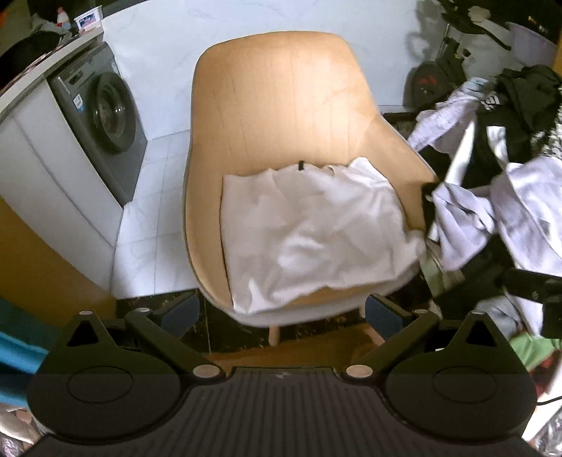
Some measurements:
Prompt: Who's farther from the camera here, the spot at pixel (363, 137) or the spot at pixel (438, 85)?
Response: spot at pixel (438, 85)

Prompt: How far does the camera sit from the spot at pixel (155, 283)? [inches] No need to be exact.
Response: 39

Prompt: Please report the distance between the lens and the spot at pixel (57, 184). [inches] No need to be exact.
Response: 27

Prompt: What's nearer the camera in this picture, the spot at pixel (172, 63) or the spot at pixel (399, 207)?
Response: spot at pixel (399, 207)

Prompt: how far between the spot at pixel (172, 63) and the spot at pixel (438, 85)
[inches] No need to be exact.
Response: 61

